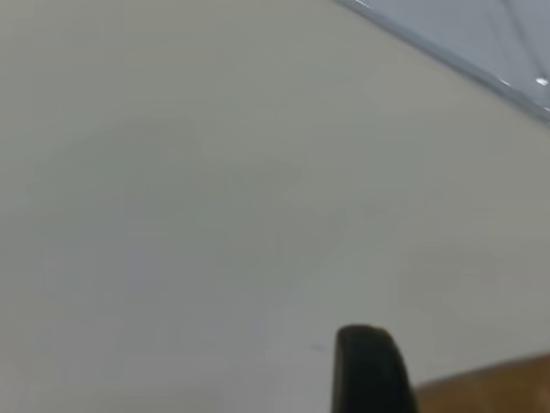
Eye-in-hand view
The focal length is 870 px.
> Roughly how far is the surface at [53, 229] from the surface at [20, 391] in the actual scene?
A: 76 cm
B: 10 cm
C: 39 cm
D: 20 cm
B
> Roughly how far is the surface at [138, 3] from the surface at [407, 3] in the actual scene?
A: 27 cm
B: 19 cm
C: 13 cm
B
> Roughly how far is the surface at [138, 383] from the surface at [340, 46] in the actual scene?
A: 48 cm
B: 15 cm
C: 27 cm
C
